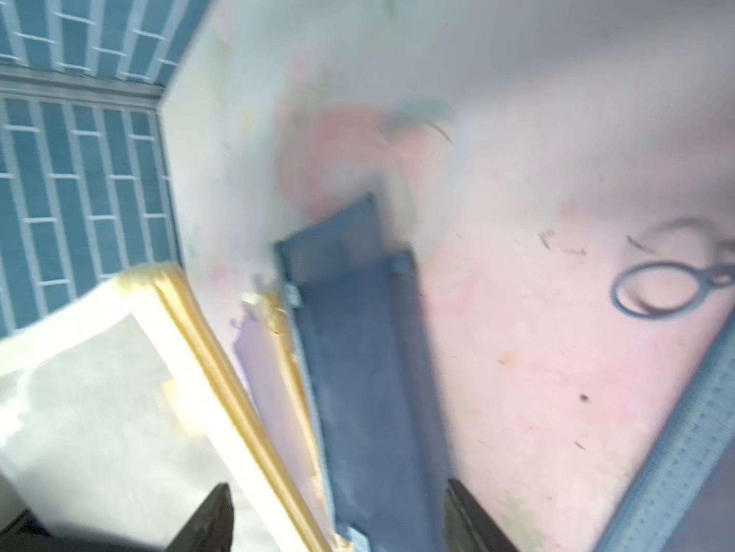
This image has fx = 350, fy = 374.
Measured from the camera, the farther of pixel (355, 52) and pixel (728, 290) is pixel (355, 52).
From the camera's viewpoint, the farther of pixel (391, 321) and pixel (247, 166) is pixel (247, 166).
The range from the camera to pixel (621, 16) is 5.3 inches.
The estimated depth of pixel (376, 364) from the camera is 8.9 inches.
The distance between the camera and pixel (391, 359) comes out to 8.6 inches.
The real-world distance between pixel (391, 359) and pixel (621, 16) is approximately 6.8 inches.
